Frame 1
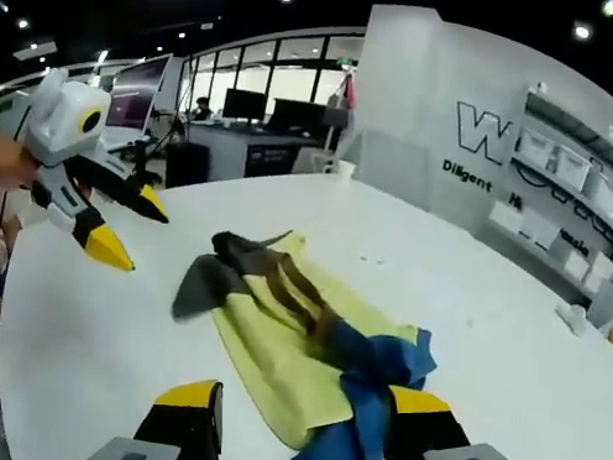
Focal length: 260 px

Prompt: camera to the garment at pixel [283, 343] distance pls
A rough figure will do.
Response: It's about 10 inches away.

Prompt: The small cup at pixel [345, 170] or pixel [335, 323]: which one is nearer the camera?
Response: The nearer one is pixel [335, 323].

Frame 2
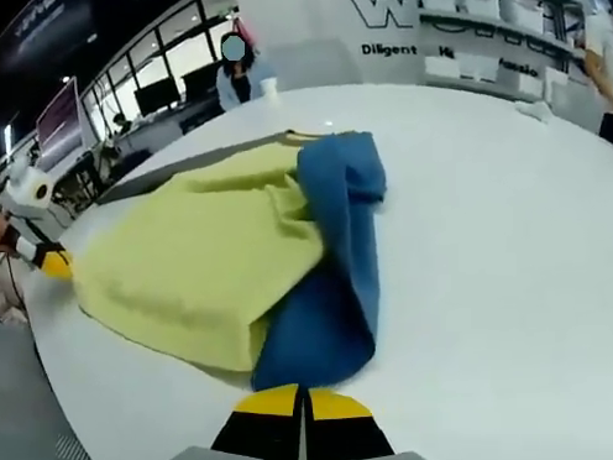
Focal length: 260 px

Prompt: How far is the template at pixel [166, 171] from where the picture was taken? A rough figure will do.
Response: It's 19 inches away.

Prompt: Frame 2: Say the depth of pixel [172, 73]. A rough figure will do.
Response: It's roughly 134 inches from the lens.

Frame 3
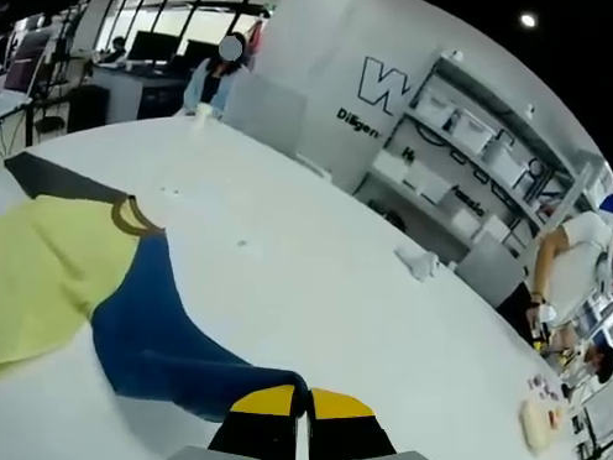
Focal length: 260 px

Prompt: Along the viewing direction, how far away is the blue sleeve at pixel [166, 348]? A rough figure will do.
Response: It's about 10 inches away.

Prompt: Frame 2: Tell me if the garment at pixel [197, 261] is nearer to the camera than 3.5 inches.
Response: Nope.

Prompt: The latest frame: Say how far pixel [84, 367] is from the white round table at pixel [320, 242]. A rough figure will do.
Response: About 21 inches.

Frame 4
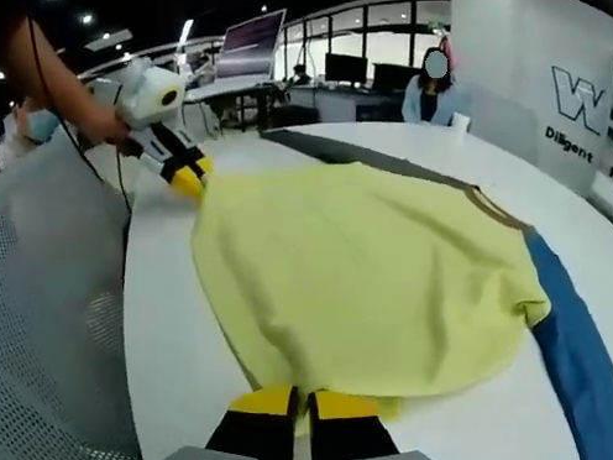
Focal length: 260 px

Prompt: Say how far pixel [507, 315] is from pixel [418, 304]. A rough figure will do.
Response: Roughly 3 inches in a straight line.

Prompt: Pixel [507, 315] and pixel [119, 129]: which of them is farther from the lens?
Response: My answer is pixel [119, 129].

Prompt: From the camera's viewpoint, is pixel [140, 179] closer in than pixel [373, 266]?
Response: Nope.

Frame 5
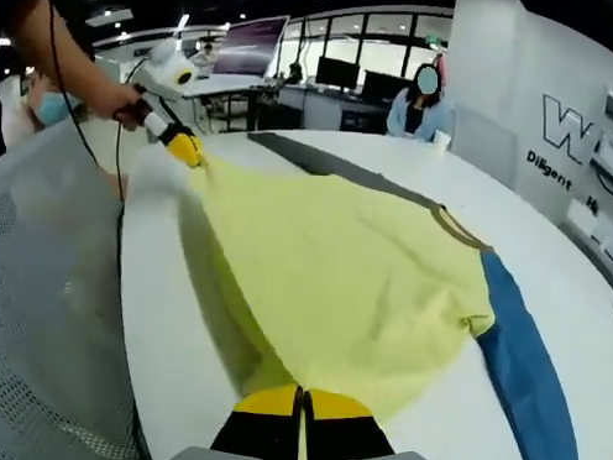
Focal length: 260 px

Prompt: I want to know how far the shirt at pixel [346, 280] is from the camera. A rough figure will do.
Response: The shirt at pixel [346, 280] sits about 10 inches away.

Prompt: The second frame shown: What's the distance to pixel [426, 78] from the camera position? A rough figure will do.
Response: Depth: 62 inches.

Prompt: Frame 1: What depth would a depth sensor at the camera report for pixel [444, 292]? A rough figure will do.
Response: 17 inches from the camera.

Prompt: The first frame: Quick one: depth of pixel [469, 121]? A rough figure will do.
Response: Roughly 79 inches.

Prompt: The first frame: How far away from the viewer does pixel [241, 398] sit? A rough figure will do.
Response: Somewhere near 8 inches.

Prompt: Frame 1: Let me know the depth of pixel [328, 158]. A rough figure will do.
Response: About 101 inches from the camera.

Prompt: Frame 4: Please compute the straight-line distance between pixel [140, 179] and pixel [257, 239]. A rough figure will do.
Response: My estimate is 13 inches.

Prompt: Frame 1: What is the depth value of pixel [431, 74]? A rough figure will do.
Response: Approximately 81 inches.

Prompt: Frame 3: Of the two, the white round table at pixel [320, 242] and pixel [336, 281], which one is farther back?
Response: The white round table at pixel [320, 242] is more distant.

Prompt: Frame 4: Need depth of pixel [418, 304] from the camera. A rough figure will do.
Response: 7 inches.

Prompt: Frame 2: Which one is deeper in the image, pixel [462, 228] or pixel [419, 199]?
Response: Farther: pixel [419, 199]

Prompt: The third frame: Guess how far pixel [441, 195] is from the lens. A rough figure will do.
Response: It's roughly 80 inches from the lens.

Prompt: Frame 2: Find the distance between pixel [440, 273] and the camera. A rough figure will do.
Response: Approximately 6 inches.

